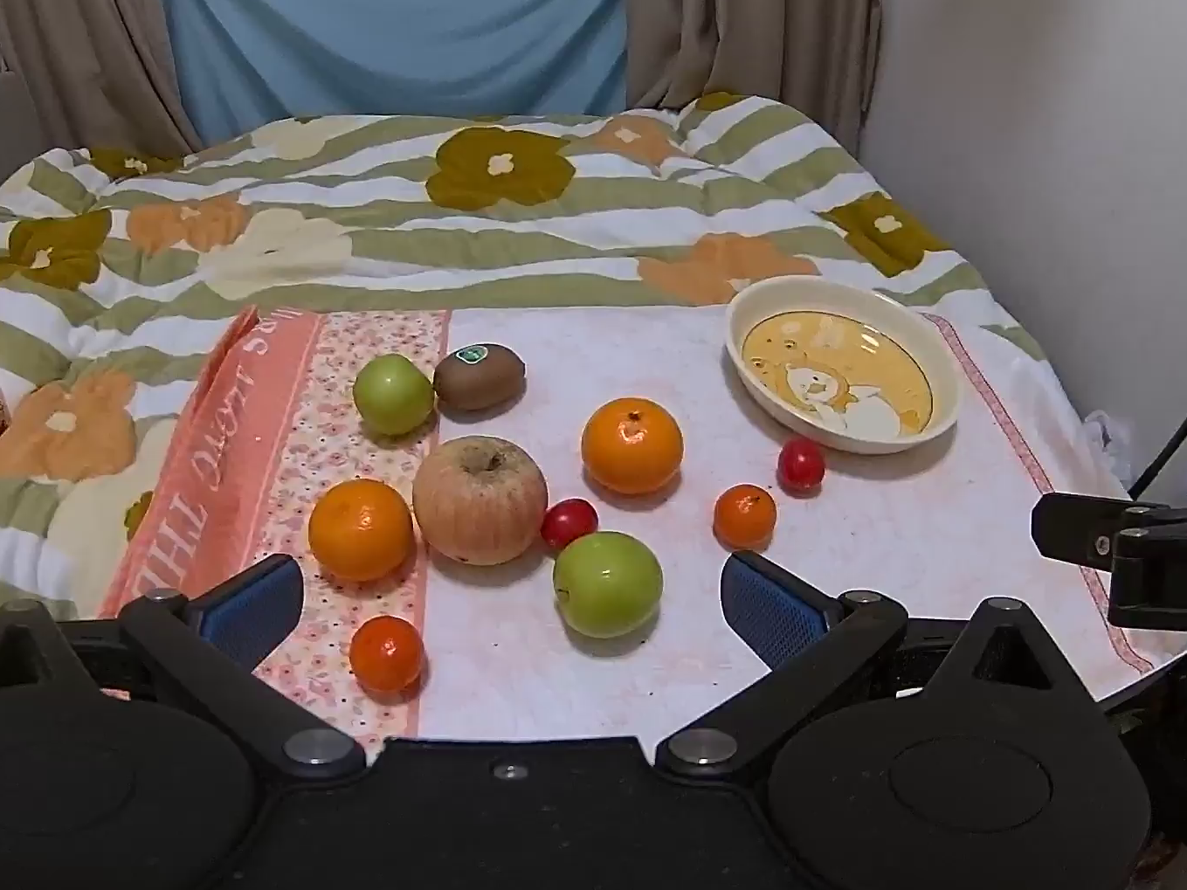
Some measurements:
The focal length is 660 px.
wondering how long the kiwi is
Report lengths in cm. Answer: I make the kiwi about 6.2 cm.
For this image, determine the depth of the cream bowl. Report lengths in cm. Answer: It's about 50.3 cm away.
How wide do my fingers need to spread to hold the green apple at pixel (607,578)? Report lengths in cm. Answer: Somewhere near 5.3 cm.
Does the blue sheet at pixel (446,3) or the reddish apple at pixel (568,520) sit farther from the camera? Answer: The blue sheet lies farther out.
